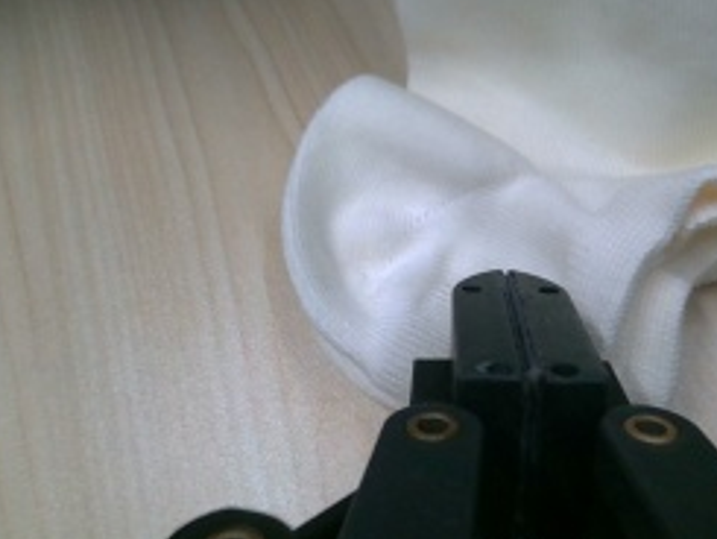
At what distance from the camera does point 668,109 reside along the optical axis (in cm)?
11.0

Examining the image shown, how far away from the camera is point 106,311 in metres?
0.145

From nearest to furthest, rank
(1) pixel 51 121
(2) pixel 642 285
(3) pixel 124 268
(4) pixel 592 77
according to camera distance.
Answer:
(2) pixel 642 285 < (4) pixel 592 77 < (3) pixel 124 268 < (1) pixel 51 121

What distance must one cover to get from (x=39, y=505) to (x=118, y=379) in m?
0.026

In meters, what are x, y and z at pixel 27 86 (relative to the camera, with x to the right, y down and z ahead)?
(-0.091, -0.051, 0.190)

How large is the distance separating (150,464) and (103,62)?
4.61 inches

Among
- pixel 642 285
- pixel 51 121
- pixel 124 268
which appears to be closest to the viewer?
pixel 642 285

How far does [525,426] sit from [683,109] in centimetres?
7.6

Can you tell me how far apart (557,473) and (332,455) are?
62 mm

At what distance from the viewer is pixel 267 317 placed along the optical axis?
13.4 cm

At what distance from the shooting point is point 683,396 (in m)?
0.106

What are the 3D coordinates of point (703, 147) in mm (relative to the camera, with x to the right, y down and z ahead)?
(62, -22, 107)

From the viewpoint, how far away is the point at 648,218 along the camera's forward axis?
9.8 centimetres

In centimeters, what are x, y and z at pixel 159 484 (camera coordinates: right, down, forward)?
(-3.6, 4.0, 12.3)

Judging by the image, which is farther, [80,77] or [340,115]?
[80,77]

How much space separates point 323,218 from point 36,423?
0.237 feet

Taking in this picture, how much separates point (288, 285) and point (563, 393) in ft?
0.278

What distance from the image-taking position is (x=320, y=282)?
0.112 meters

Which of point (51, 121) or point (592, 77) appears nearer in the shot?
point (592, 77)

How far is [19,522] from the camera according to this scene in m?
0.127

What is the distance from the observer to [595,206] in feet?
0.353

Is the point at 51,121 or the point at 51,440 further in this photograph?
the point at 51,121

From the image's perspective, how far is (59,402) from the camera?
0.450 ft
